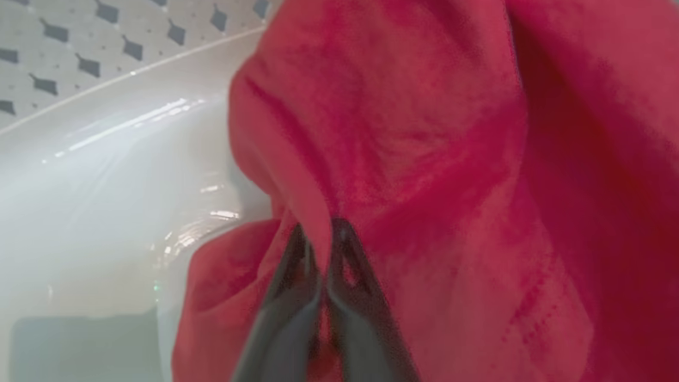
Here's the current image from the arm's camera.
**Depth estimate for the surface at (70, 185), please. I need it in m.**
Roughly 0.13 meters from the viewpoint.

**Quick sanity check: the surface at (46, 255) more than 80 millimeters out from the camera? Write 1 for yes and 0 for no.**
1

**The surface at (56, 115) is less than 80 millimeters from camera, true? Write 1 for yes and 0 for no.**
0

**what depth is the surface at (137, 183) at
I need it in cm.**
I'd estimate 13 centimeters.

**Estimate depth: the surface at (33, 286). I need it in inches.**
About 5 inches from the camera.

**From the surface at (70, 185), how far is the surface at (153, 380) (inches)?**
Roughly 3 inches in a straight line.

